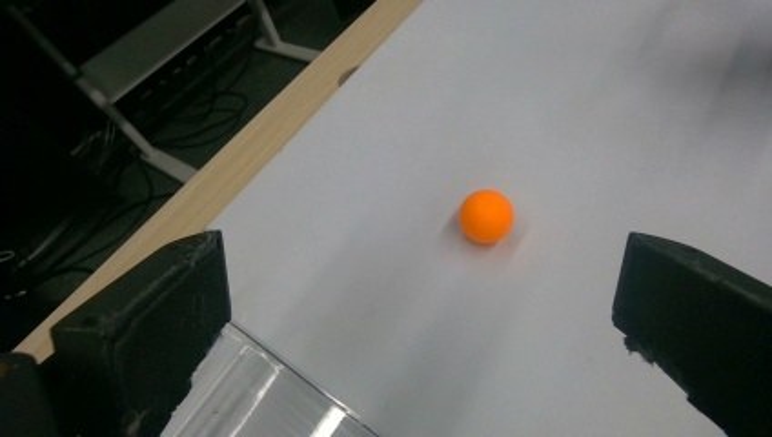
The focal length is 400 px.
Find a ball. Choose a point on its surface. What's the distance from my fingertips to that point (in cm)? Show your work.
Where the fingertips would meet: at (419, 244), depth ≈ 11.4 cm
Ball: at (487, 217), depth ≈ 28.4 cm
Ahead = object depth − fingertip depth = 28.4 − 11.4 = 17.0 cm
Right of the fingertips ≈ 6.3 cm
Down from the fingertips ≈ -0.8 cm
Straight-line distance = √(ahead² + right² + down²) = √(17.0² + 6.3² + (-0.8)²) = 18.1 cm
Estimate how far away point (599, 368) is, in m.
0.246
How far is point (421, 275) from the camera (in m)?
0.308
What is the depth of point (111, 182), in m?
1.583
